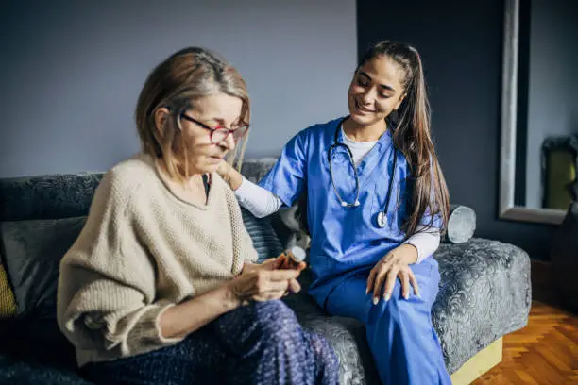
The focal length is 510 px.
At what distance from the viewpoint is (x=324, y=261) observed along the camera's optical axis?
1.53 m

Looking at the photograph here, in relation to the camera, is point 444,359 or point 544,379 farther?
point 544,379

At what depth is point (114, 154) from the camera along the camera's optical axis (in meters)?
2.02

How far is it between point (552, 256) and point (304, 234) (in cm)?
126

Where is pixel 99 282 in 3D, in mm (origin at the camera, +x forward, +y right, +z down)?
(948, -349, 166)

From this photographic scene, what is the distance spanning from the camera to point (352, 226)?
1516 mm

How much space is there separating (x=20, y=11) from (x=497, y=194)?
8.26ft

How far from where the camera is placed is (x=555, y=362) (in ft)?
6.29

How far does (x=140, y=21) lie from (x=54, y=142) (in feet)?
1.92

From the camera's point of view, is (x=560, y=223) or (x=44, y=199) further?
(x=560, y=223)

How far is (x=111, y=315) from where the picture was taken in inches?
37.1

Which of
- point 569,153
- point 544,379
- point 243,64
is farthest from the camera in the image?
point 569,153

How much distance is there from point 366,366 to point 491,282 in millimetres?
627

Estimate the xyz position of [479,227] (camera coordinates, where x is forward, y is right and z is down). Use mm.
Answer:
(3066, 1135, 211)

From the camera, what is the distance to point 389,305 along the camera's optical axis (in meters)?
1.31

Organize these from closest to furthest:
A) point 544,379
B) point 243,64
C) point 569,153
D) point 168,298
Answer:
point 168,298, point 544,379, point 243,64, point 569,153

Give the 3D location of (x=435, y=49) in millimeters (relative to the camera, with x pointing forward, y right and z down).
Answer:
(3207, 916, -893)

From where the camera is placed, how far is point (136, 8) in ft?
6.61

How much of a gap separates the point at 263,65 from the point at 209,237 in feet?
4.74

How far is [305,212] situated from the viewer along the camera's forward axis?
1839 mm

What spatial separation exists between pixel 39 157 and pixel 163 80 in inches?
41.8

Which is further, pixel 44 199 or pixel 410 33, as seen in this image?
pixel 410 33

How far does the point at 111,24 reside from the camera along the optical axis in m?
1.96
